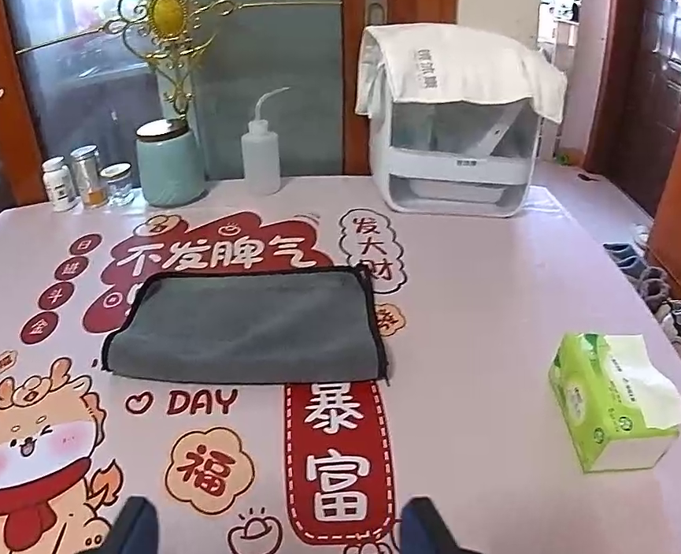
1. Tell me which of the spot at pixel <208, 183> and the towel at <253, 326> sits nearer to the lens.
towel at <253, 326>
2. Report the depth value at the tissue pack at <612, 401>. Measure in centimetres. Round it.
39
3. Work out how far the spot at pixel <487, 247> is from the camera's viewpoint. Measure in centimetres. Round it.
71
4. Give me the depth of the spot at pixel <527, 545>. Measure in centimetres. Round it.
34
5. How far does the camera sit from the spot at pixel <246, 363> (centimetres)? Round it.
47
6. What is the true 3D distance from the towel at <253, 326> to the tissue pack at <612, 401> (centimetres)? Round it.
38
